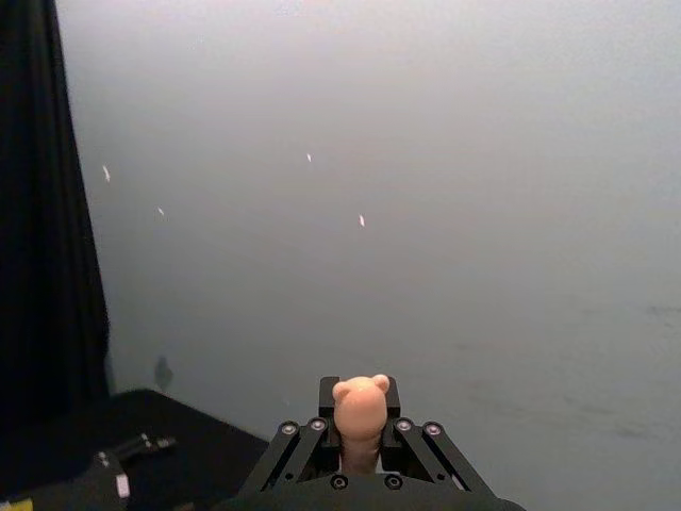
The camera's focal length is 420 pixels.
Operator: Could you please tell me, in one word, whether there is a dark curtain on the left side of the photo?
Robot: Yes
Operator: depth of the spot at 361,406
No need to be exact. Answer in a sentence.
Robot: The camera sees the spot at 361,406 at a depth of 0.13 m.
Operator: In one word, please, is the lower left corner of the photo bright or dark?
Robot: Dark
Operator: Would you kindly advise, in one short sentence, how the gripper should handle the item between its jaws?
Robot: Keep a gentle but steady grip so it neither slips nor gets squashed.
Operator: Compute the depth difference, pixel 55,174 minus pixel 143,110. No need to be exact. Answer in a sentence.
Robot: The offset in depth of pixel 55,174 relative to pixel 143,110 is 0.12 m.
